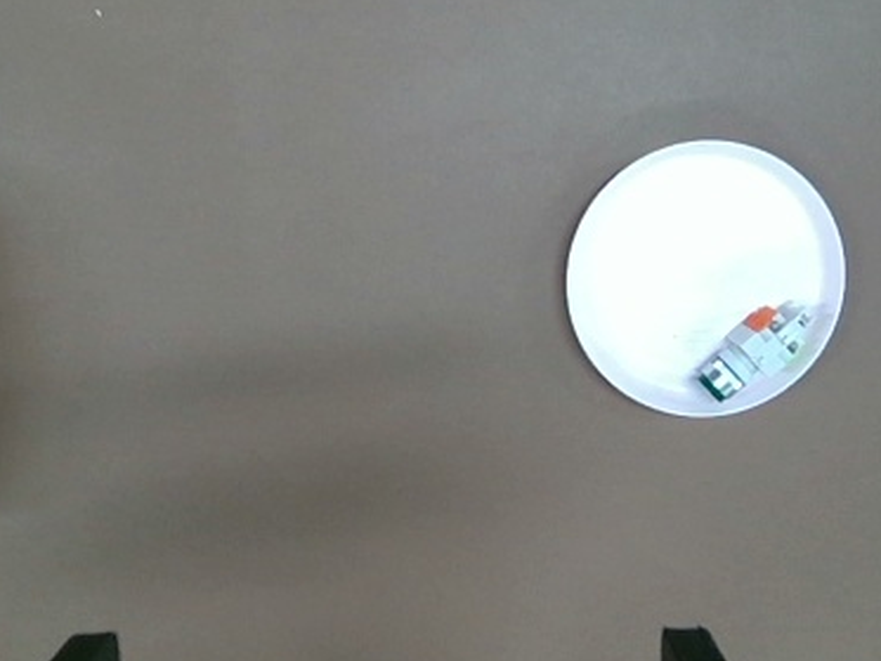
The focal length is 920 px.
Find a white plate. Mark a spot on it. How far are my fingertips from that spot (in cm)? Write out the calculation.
Where the fingertips would meet: pixel (392, 648), depth ≈ 16.4 cm
White plate: pixel (707, 234), depth ≈ 61.4 cm
Forward = object depth − fingertip depth = 61.4 − 16.4 = 45.0 cm
Right of the fingertips ≈ 18.2 cm
Down from the fingertips ≈ -11.4 cm
Total distance = √(forward² + right² + down²) = √(45.0² + 18.2² + (-11.4)²) = 49.9 cm
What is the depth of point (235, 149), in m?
0.620
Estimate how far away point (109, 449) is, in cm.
65.2
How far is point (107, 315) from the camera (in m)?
0.639
